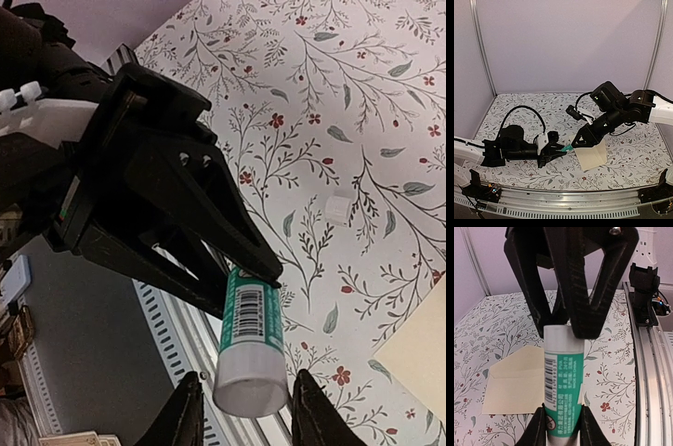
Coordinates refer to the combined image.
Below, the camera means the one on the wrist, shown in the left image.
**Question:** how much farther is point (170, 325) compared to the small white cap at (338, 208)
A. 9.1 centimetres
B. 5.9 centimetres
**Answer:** A

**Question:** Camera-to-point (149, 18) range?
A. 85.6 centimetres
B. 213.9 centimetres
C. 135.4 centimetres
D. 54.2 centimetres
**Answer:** D

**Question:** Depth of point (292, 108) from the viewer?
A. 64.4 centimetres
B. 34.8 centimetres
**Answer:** B

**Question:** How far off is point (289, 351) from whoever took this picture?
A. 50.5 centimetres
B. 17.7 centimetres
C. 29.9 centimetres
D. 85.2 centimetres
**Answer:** C

